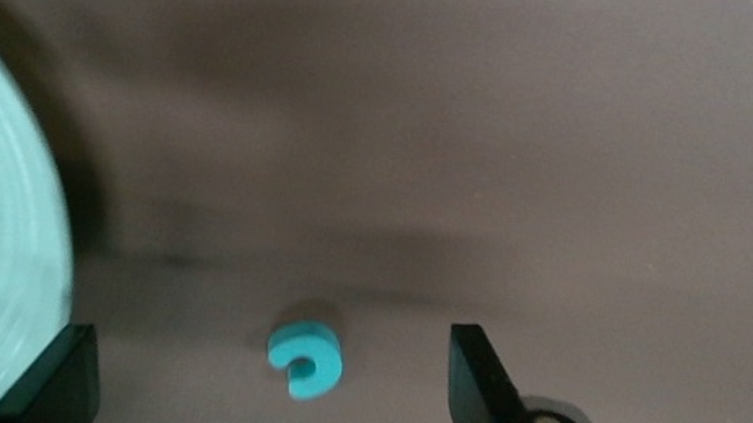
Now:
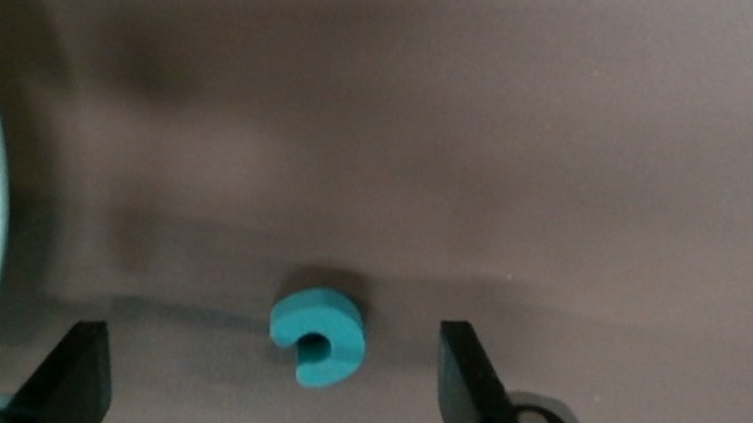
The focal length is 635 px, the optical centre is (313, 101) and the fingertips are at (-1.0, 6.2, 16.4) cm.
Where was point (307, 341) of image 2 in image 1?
[297, 362]
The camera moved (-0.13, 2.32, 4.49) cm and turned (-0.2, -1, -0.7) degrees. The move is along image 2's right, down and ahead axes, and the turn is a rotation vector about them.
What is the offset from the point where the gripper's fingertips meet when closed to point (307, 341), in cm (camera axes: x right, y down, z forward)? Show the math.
Match in image 1: (297, 362)
Lens distortion: small
With the camera's turn undone = (297, 362) rotated by (0.2, 1, 0.7) degrees = (305, 359)
Parallax in y = 359 - 341 = 18 px
Pixels from centre = 359 - 101 = 258 px
Depth = (focal length · move down - pixels from centre · move ahead) / parallax = (635 · 2.32 - 258 · 4.49) / 18 = (1473.2 - 1158.42) / 18 = 314.78 / 18 = 17.5 cm
Right of the camera = (x - centre x) · depth / focal length = (307 - 313) · 17.5 / 635 = -0.2 cm
Down from the camera = (y - centre y) · depth / focal length = (341 - 101) · 17.5 / 635 = 6.6 cm
From the fingertips = (right, down, depth) - fingertips = (-0.2, 6.6, 17.5) - (-1.0, 6.2, 16.4) = (0.8, 0.4, 1.1) cm
Would closing now pinch that exact spot? maybe
